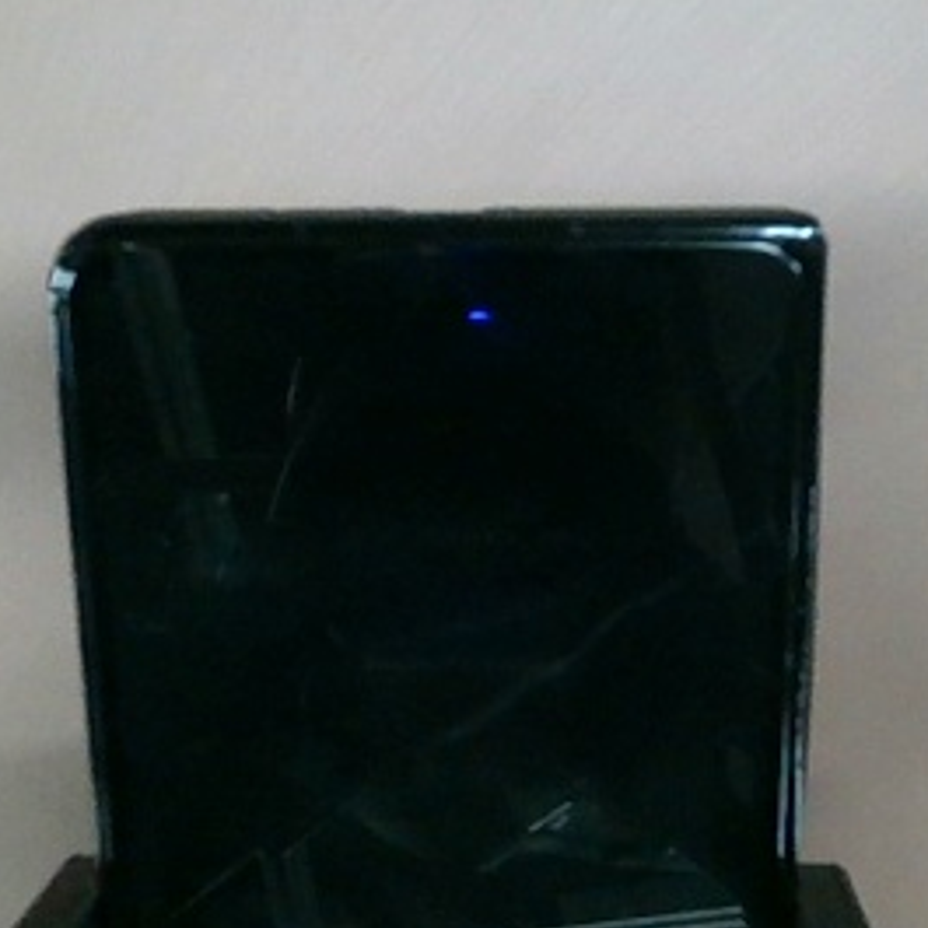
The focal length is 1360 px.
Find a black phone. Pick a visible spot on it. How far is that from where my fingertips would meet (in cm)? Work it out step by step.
Where the fingertips would meet: at (454, 913), depth ≈ 16.4 cm
Black phone: at (446, 492), depth ≈ 12.7 cm
Forward = object depth − fingertip depth = 12.7 − 16.4 = -3.7 cm
Right of the fingertips ≈ 0.2 cm
Down from the fingertips ≈ -5.4 cm
Distance = √(forward² + right² + down²) = √((-3.7)² + 0.2² + (-5.4)²) = 6.5 cm
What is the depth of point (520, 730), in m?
0.132
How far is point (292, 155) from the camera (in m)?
0.182
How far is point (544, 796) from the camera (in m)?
0.133
